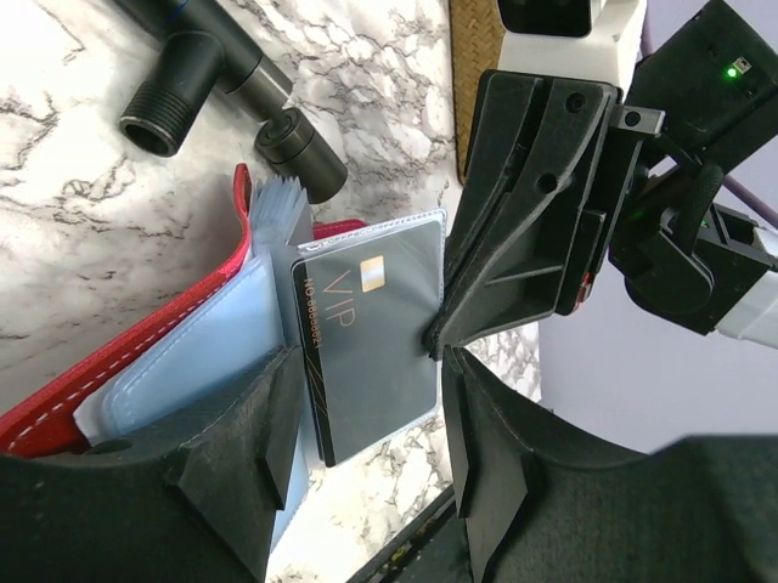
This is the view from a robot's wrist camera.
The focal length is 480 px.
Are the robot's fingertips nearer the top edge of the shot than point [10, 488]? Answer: yes
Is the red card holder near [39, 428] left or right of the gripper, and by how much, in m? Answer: left 0.054 m
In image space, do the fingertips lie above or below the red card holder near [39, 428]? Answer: above
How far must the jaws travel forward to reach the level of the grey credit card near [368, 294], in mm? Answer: about 17 mm
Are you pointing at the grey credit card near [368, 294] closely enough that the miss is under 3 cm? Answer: yes
